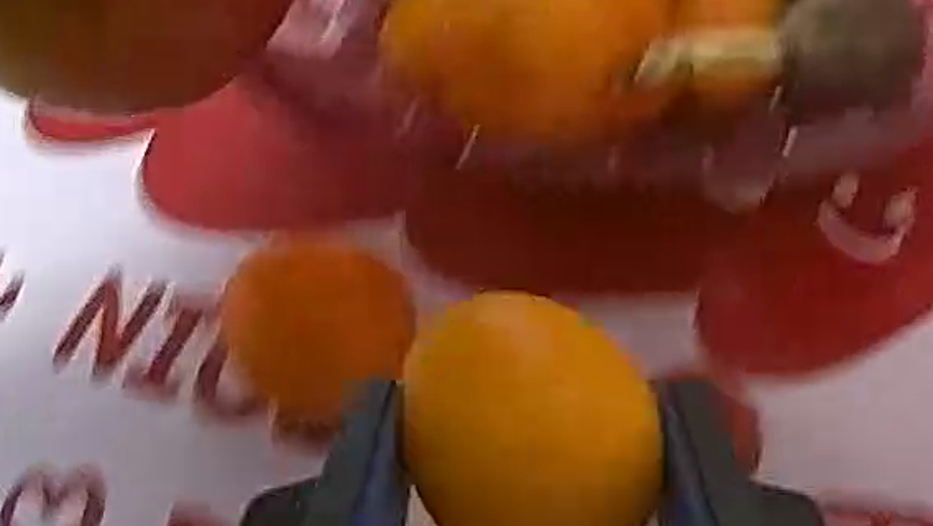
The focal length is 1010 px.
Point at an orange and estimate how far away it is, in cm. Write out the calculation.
Position in the image: (529, 418)
Edge pixels: (403, 435), (659, 435)
Apparent span = 659 - 403 = 256 px
True span: about 2.8 cm
Distance from the camera = focal length * true span / apparent span = 1010 * 2.8 / 256 = 11.0 cm
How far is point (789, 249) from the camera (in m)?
0.248
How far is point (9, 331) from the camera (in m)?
0.255
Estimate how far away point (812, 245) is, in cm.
24.8
